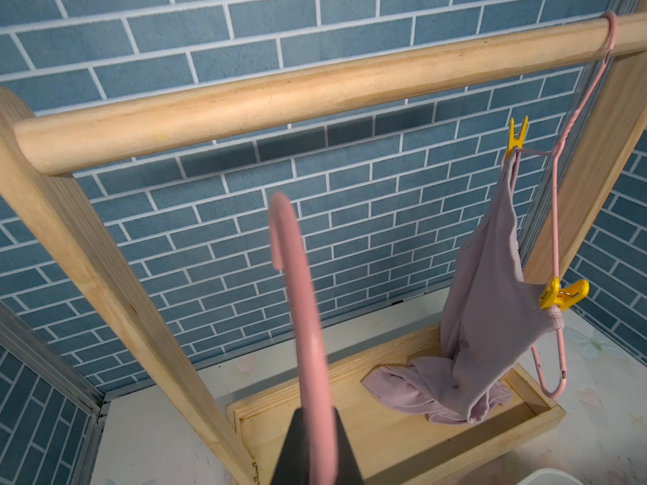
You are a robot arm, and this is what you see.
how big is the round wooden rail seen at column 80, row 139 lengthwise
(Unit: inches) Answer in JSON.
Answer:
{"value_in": 16.0}
